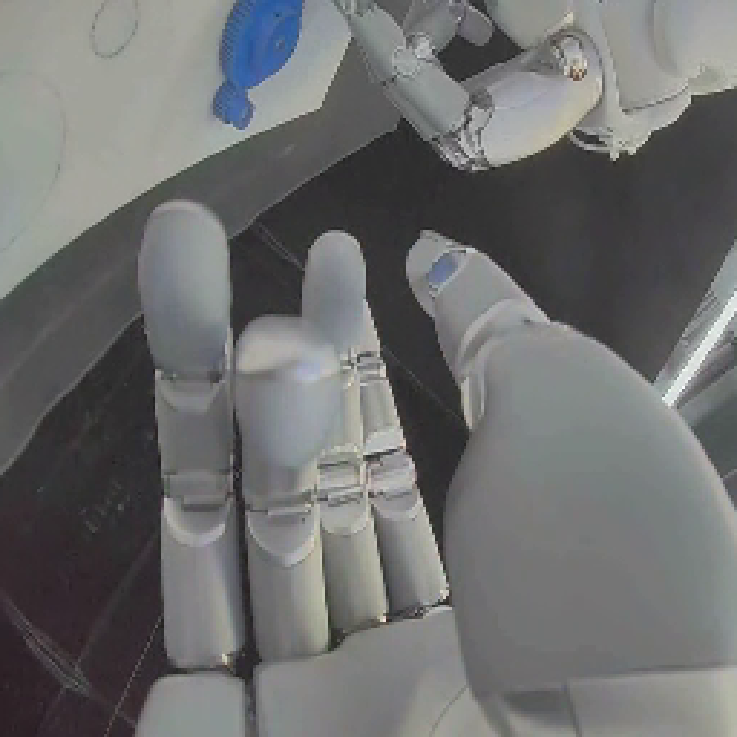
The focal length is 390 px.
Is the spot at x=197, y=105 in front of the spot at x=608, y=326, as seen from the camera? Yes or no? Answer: Yes.
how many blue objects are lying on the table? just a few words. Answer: just one
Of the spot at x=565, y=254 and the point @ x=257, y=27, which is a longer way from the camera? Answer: The spot at x=565, y=254 sits farther back.
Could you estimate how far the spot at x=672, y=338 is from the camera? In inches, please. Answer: I'd say 39.1 inches.
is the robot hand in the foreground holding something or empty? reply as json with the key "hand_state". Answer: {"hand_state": "empty"}
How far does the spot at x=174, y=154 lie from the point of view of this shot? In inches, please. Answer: It's roughly 8.6 inches from the lens.
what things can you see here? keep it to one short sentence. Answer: a grey robot hand, part of another robot arm, a blue plastic-looking object, a pale table and a dark floor.
